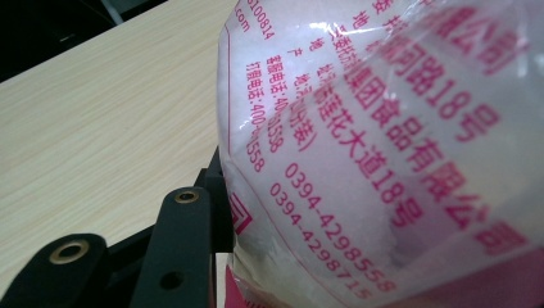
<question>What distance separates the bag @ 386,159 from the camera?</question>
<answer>5.0 cm from the camera.</answer>
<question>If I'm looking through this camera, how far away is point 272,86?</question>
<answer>Close to 8.4 cm.</answer>
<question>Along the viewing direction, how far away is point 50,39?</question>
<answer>123.6 cm.</answer>
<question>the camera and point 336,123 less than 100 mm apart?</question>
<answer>yep</answer>
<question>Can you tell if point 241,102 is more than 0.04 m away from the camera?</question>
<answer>yep</answer>
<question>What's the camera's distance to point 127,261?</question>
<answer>Maybe 6.8 cm.</answer>
